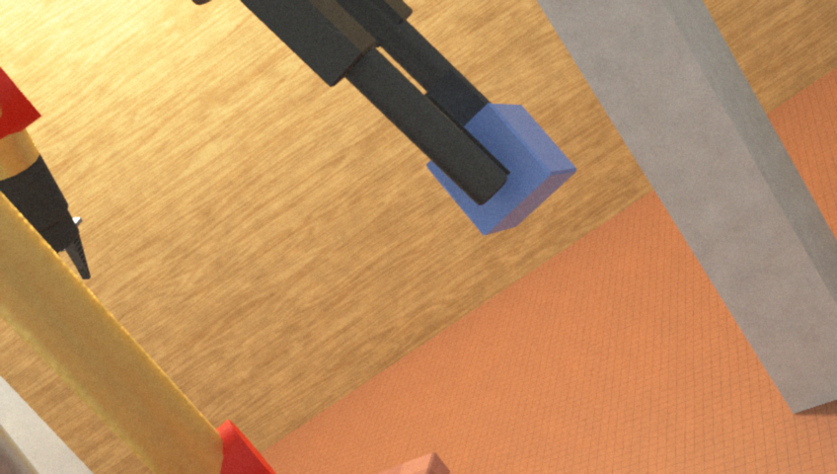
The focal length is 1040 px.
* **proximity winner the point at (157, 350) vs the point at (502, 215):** The point at (502, 215)
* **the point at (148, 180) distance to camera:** 3.25 meters
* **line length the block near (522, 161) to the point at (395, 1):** 0.10 meters
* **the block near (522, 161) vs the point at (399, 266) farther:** The point at (399, 266)
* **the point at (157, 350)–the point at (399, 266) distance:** 0.85 meters
